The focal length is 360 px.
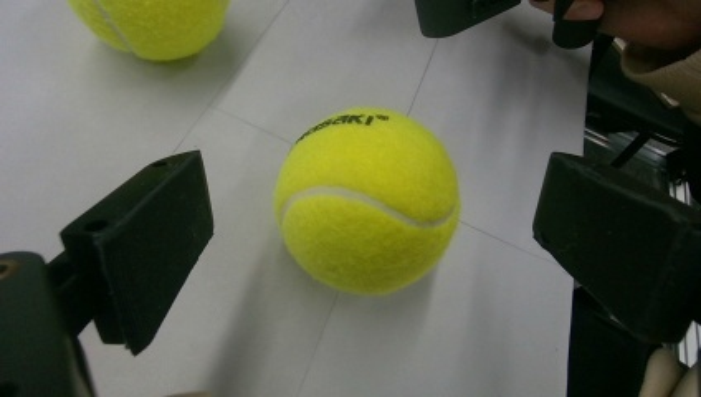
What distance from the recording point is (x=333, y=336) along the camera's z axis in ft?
0.473

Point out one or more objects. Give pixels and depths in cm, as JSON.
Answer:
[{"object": "desk", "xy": [100, 124], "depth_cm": 15.9}]

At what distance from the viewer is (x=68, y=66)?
0.547 feet

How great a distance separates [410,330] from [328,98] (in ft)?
0.403

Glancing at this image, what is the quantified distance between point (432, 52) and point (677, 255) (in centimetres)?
19.3

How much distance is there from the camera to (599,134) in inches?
45.54

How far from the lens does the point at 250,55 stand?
19.3cm

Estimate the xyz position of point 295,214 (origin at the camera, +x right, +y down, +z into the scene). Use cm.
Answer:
(-1.7, 0.5, 11.1)

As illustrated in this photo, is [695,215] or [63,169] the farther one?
[63,169]

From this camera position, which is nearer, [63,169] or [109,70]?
[63,169]

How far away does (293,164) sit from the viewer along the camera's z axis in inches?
4.59

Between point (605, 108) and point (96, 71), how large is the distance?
0.726m

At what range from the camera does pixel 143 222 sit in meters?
0.065

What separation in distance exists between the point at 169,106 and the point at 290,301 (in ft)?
0.355

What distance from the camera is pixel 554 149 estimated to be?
213mm

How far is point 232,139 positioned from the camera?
6.70 inches

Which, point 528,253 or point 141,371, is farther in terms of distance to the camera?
point 528,253

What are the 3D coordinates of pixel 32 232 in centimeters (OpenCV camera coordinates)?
(-12.1, 1.3, 13.5)
